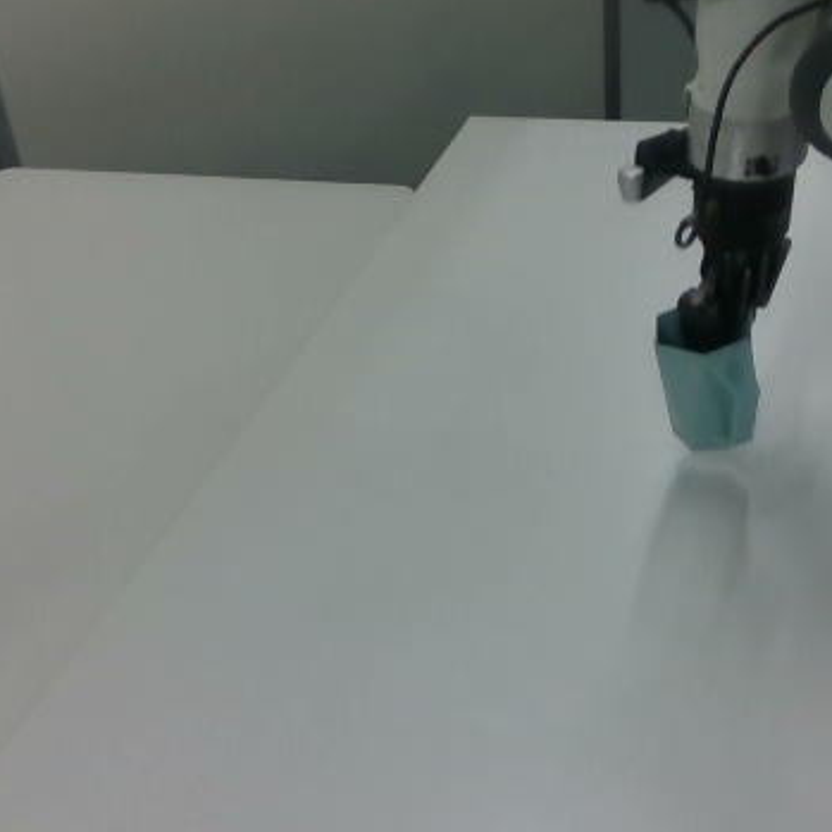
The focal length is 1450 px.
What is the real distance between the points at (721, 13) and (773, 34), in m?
0.039
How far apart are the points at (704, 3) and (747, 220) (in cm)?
16.5
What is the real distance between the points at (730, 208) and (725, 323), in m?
0.102
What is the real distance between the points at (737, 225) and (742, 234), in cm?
0.9
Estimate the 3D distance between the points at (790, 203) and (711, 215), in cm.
6.0
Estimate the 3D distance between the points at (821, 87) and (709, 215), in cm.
19.1
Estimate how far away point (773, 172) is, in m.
1.061
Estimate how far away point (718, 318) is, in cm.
114.2
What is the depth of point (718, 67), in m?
1.025
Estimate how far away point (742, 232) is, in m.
1.099
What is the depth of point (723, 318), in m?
1.148
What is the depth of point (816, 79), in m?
0.927
